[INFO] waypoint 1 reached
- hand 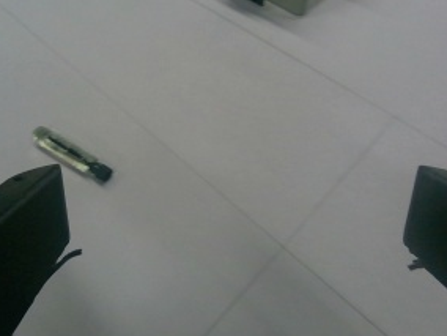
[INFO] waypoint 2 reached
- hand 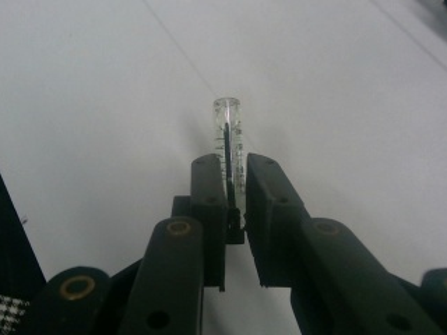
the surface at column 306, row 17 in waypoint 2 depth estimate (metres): 0.155
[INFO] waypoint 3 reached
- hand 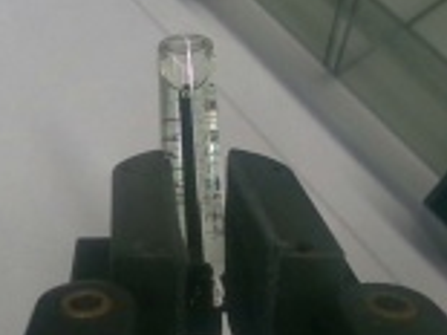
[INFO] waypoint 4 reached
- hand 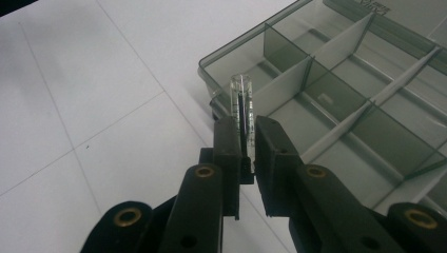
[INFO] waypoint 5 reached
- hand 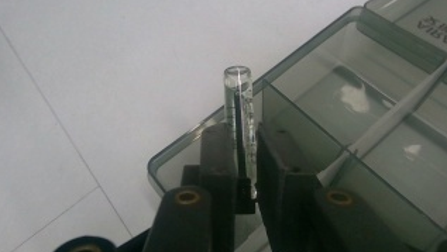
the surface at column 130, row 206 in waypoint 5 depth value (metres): 0.157
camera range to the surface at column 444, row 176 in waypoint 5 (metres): 0.149
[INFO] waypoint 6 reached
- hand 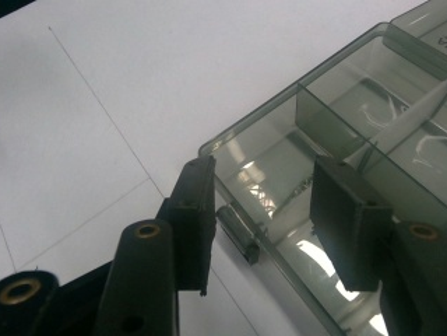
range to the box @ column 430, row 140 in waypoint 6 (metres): 0.170
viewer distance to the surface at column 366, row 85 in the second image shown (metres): 0.145
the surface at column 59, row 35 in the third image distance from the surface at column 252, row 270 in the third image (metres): 0.141
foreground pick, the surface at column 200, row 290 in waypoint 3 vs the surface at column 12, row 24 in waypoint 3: surface at column 200, row 290 in waypoint 3
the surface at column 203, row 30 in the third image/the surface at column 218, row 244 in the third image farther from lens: surface at column 203, row 30 in the third image
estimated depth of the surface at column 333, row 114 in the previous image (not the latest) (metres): 0.173
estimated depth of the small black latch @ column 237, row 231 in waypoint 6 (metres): 0.136
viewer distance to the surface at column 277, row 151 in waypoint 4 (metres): 0.075
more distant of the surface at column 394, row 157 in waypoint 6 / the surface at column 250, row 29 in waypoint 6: surface at column 250, row 29 in waypoint 6
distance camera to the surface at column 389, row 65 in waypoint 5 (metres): 0.184
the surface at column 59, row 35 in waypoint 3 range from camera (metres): 0.199
